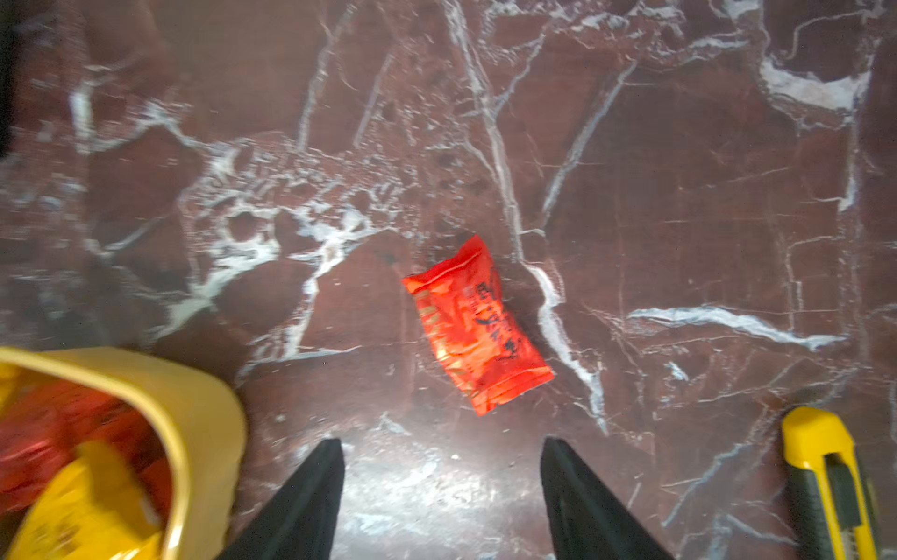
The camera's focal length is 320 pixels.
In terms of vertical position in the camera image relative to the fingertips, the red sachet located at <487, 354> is further up.
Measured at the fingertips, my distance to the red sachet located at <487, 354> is 9.1 cm.
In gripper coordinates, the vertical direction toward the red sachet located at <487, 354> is down.
